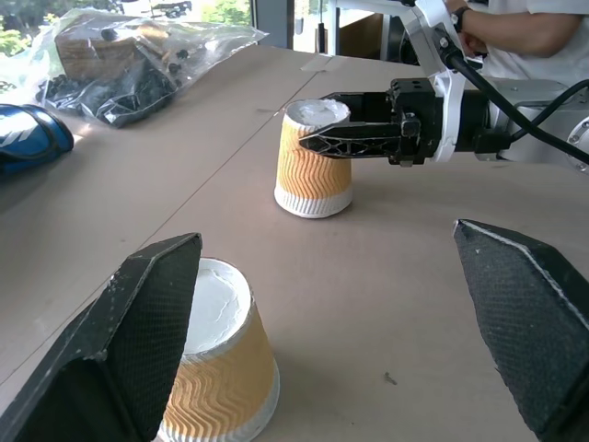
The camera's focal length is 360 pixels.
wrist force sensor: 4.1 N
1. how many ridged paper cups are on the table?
two of them
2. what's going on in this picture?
a robot arm's black gripper is at an upside-down paper cup on a table, with another cup nearer the camera between two dark gripper fingers.
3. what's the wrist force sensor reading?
4.1 N
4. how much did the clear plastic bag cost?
can't tell its price from a photo.
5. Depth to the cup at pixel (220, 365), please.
I'd say 14.8 cm.
